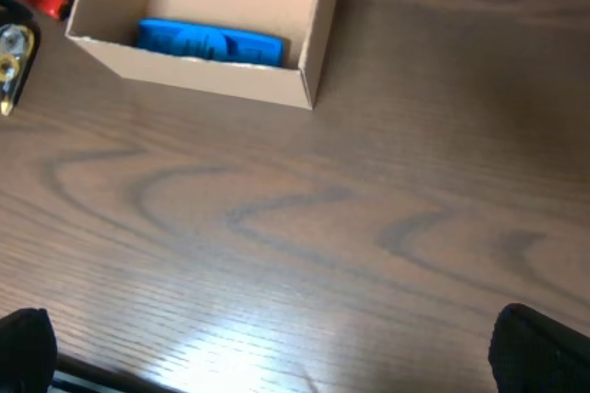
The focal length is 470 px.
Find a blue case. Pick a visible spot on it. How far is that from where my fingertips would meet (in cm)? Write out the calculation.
Where the fingertips would meet: pixel (266, 341), depth ~ 9.5 cm
Blue case: pixel (184, 39), depth ~ 42.1 cm
Ahead = object depth - fingertip depth = 42.1 - 9.5 = 32.6 cm
Right of the fingertips ~ -7.6 cm
Down from the fingertips ~ -15.4 cm
Distance = sqrt(ahead**2 + right**2 + down**2) = sqrt(32.6**2 + (-7.6)**2 + (-15.4)**2) = 36.8 cm
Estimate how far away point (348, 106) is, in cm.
41.6
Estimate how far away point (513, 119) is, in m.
0.392
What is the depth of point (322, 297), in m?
0.393
